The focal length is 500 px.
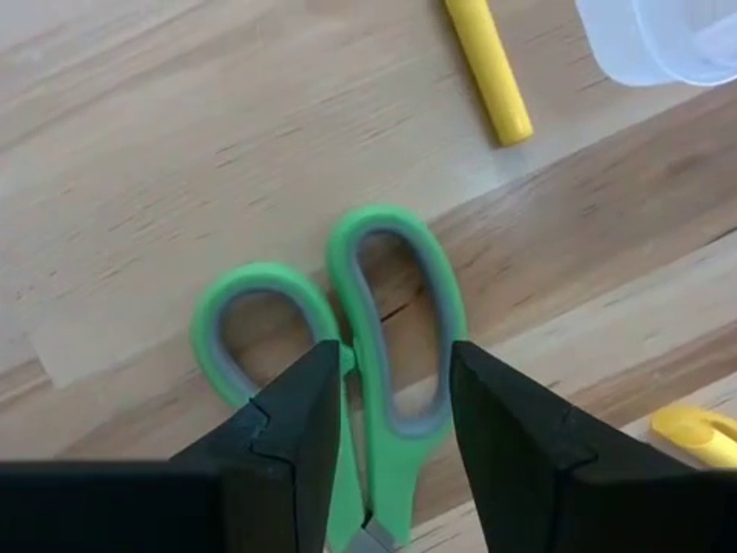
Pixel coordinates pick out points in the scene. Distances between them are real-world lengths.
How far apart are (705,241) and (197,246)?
155mm

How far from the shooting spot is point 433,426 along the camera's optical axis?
14.8 cm

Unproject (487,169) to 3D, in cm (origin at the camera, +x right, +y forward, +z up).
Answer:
(3.5, 14.6, 3.1)

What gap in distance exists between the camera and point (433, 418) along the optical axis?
149 mm

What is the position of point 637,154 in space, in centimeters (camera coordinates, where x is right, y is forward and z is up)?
(8.1, 15.1, 3.7)

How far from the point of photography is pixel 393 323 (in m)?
0.148

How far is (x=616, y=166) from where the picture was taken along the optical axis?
151mm

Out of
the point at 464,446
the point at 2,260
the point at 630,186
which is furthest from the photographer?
the point at 630,186

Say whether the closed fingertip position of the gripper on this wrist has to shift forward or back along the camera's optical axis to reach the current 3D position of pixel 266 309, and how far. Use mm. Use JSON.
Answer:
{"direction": "forward", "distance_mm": 33}

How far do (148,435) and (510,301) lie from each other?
114 mm

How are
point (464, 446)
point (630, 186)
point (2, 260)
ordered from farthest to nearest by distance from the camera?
point (630, 186) → point (2, 260) → point (464, 446)

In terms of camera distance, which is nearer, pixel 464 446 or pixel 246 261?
pixel 464 446

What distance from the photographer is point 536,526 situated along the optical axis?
69mm

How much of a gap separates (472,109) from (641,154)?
5.4 centimetres

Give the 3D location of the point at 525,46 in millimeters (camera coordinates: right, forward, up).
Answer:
(45, 143, 66)

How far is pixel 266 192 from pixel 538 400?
3.65 inches

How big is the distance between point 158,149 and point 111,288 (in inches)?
1.59

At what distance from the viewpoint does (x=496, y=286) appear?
151 mm

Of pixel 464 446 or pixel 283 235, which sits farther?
pixel 283 235

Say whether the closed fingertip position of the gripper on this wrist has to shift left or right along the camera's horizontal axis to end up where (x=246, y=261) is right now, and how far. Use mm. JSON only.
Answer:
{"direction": "left", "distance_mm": 42}

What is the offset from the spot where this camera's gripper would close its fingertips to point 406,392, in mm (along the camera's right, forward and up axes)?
(4, 41, -15)

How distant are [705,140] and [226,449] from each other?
0.165 metres

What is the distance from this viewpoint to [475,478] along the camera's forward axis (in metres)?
0.090

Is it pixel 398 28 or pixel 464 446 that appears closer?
pixel 464 446

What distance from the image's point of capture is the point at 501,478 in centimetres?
8.0

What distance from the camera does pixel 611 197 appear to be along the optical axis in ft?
0.499

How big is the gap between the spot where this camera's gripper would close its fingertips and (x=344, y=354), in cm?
3.5
